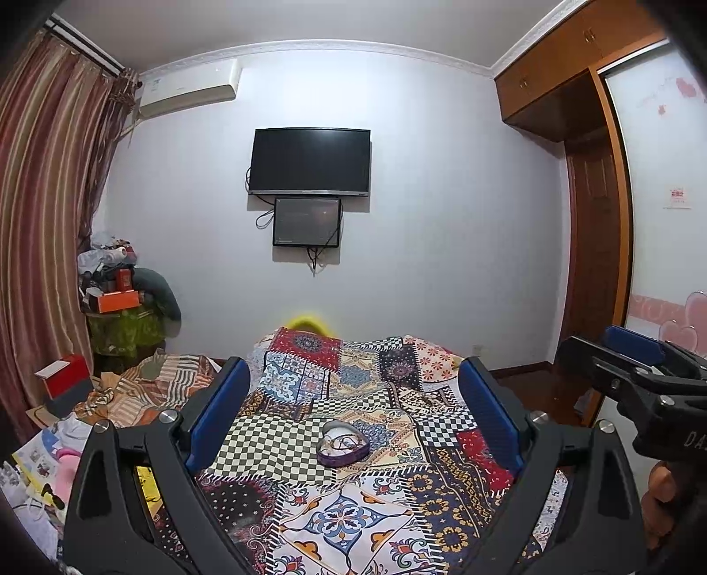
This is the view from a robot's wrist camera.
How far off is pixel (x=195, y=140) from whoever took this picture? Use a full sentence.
Pixel (x=195, y=140) lies at roughly 144cm from the camera.

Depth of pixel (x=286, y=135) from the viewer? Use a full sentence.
The picture puts pixel (x=286, y=135) at a depth of 144cm.

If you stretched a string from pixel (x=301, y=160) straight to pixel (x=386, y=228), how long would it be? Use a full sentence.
The direct distance between pixel (x=301, y=160) and pixel (x=386, y=228) works out to 67cm.

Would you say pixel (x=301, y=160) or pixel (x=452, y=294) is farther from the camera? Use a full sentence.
Comparing how far pixel (x=301, y=160) and pixel (x=452, y=294) are from the camera, the farther is pixel (x=452, y=294).

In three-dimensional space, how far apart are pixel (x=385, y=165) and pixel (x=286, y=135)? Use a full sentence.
The Euclidean distance from pixel (x=385, y=165) to pixel (x=286, y=135) measures 64cm.

